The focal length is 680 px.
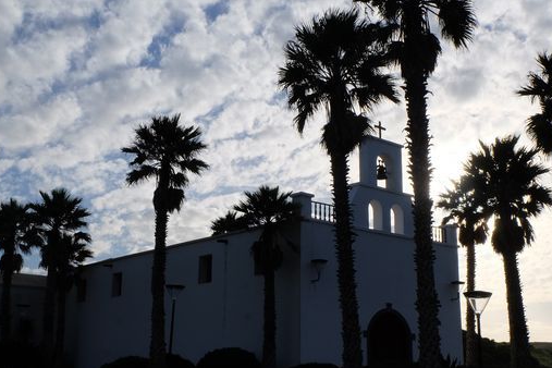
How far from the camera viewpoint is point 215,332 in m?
28.1

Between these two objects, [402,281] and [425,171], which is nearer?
[425,171]

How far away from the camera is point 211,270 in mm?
29136

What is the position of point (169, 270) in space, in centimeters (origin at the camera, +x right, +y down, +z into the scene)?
(-495, 402, 3178)

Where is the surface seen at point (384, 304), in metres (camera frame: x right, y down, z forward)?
(4.23, 4.67, 26.52)

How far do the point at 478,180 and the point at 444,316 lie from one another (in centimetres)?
586

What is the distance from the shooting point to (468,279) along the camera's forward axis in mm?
31156

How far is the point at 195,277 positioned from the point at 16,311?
1787 cm

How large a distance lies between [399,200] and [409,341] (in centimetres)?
559

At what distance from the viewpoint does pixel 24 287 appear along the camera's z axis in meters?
42.6

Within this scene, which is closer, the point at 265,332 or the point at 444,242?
the point at 265,332

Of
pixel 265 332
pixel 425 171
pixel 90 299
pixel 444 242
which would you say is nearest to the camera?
pixel 425 171

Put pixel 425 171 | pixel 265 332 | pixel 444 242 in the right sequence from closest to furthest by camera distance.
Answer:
1. pixel 425 171
2. pixel 265 332
3. pixel 444 242

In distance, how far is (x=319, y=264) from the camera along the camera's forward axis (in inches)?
972

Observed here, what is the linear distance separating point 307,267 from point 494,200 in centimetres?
872

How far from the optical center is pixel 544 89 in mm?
23703

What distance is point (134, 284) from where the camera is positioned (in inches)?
1343

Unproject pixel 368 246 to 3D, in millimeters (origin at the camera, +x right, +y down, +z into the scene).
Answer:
(3589, 2428, 26478)

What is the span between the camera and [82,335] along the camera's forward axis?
3820 centimetres

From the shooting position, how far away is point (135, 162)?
90.2ft

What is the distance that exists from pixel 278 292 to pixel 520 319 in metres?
9.33

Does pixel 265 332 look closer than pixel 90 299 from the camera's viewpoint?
Yes

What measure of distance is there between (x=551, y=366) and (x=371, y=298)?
969 inches
